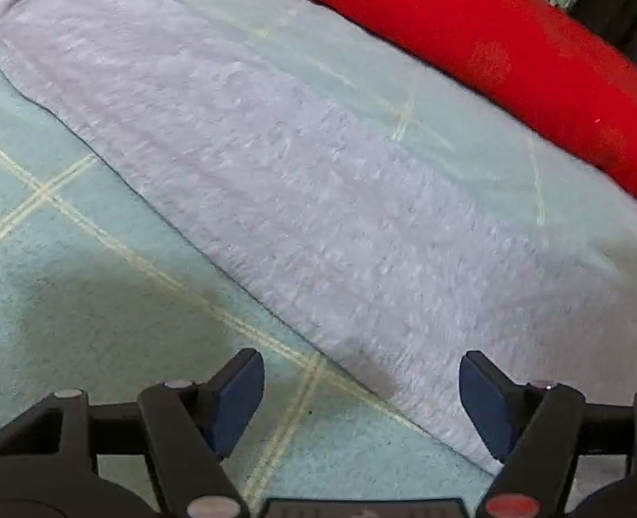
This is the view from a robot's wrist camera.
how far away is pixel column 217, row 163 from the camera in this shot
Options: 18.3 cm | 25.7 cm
25.7 cm
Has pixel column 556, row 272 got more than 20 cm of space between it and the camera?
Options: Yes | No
Yes
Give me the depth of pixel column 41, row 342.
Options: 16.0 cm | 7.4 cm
16.0 cm
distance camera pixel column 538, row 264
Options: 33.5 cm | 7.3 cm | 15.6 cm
33.5 cm
